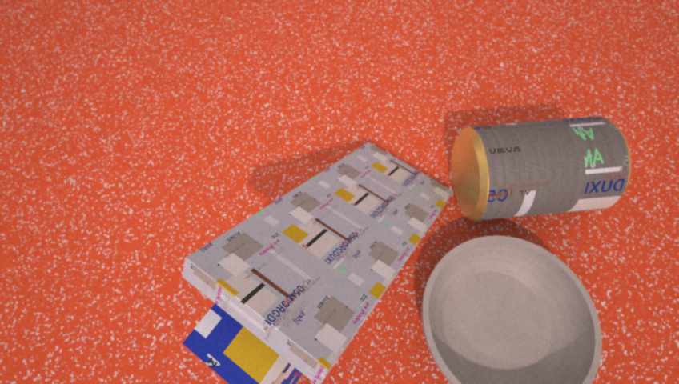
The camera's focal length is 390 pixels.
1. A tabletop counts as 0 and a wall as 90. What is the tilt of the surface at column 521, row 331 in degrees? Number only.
0
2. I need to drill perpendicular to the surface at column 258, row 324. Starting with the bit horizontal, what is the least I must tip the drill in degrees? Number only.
35
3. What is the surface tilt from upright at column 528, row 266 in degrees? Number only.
38
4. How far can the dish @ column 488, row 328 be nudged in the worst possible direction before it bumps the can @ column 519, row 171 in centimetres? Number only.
1.4
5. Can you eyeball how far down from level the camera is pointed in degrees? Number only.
65
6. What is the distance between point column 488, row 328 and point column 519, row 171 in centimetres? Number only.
11.9
